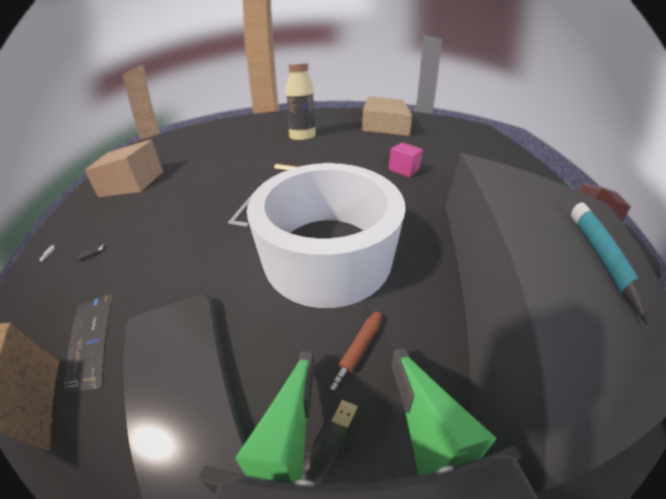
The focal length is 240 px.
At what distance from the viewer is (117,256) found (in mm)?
177

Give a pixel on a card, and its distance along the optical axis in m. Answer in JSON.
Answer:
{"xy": [87, 346], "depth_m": 0.107}

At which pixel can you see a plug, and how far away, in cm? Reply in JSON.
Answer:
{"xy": [357, 348], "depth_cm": 11.8}

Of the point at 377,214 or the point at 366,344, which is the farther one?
the point at 377,214

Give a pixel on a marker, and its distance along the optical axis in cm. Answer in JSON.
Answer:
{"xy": [599, 246], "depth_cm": 8.6}

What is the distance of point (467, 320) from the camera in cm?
13.2

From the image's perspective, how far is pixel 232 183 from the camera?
25.9 cm

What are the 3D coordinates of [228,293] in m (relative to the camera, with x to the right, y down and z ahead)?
(-0.071, 0.030, 0.152)

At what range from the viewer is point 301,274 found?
0.409 feet

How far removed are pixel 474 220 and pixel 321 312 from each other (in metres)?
0.12

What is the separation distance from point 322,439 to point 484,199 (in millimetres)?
161

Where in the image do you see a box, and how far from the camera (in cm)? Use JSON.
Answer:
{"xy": [553, 324], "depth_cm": 6.6}

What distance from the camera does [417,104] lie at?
2.02 m

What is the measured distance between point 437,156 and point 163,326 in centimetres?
37.5

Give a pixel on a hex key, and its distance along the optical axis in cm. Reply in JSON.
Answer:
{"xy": [238, 212], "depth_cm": 21.2}

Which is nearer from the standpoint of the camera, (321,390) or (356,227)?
(321,390)

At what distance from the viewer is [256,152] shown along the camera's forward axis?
1.063 feet

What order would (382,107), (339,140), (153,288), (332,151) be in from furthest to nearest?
(382,107)
(339,140)
(332,151)
(153,288)

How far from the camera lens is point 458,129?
44.3 centimetres

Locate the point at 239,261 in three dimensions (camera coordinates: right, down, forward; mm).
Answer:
(-70, 9, 173)

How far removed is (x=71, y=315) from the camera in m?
0.12

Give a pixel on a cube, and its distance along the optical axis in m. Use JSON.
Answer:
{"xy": [405, 159], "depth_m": 0.253}

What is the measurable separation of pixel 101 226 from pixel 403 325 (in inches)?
14.52
